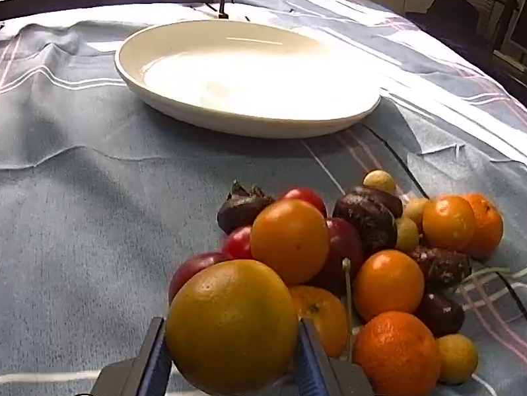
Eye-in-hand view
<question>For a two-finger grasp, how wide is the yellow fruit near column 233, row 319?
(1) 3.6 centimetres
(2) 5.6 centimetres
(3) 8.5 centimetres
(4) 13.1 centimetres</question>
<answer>(1) 3.6 centimetres</answer>
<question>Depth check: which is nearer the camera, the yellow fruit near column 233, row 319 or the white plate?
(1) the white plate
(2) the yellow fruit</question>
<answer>(2) the yellow fruit</answer>
